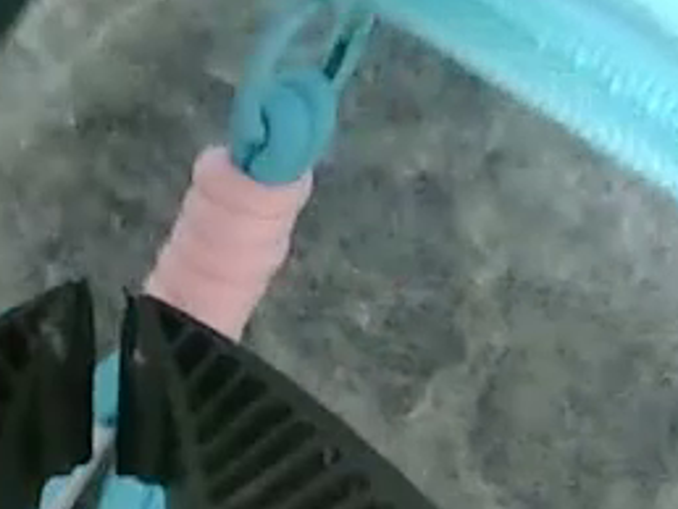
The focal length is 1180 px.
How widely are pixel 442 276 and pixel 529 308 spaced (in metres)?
0.013

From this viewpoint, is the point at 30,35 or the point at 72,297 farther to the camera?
the point at 30,35

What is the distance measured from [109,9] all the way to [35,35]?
1.3 cm

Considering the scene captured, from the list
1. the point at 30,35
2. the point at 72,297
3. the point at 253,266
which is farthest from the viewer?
the point at 30,35

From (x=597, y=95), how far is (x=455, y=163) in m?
0.037

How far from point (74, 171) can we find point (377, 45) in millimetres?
51

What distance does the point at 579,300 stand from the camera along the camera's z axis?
18.1 centimetres

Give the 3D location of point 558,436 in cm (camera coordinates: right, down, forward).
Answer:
(3.1, 2.6, 17.8)

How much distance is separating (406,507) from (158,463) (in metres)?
0.029

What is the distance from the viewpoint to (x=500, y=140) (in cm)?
18.4

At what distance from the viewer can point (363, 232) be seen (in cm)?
18.2

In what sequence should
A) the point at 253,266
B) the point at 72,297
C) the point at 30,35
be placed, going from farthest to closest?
the point at 30,35, the point at 253,266, the point at 72,297

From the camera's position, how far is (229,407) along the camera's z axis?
11.6 centimetres

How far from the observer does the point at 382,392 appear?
179 mm

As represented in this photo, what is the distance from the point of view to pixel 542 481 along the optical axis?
17.7 cm

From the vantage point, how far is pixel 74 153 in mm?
182

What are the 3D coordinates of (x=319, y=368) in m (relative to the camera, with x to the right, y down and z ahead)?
(-0.003, 0.017, 0.179)

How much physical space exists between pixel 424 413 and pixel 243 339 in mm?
28

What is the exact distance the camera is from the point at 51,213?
0.594ft

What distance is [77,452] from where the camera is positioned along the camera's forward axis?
12.8 cm

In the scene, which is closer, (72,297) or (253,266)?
(72,297)

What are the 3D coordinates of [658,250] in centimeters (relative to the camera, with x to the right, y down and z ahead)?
(4.6, -0.1, 18.2)
